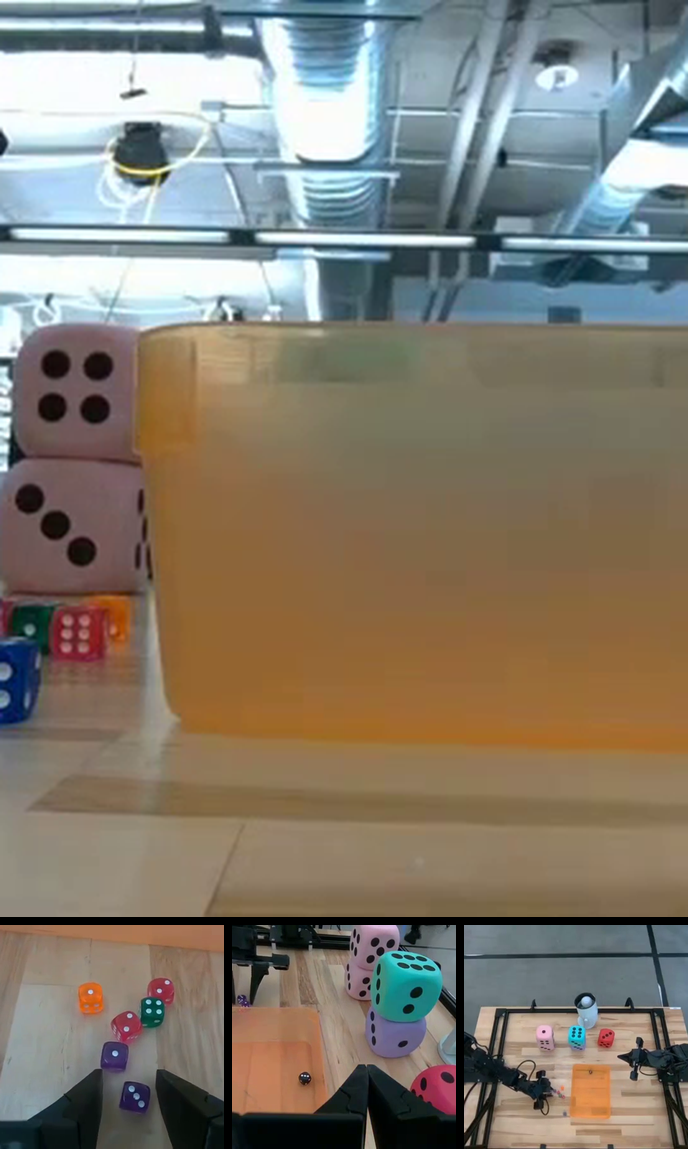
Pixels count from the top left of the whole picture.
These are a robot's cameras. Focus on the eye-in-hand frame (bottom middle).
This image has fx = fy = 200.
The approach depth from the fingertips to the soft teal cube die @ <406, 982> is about 0.17 m.
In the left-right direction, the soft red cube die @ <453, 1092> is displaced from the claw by 0.11 m to the right.
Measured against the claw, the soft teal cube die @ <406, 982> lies right.
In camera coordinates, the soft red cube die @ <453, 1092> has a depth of 0.24 m.
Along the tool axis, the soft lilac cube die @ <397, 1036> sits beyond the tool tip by 0.21 m.
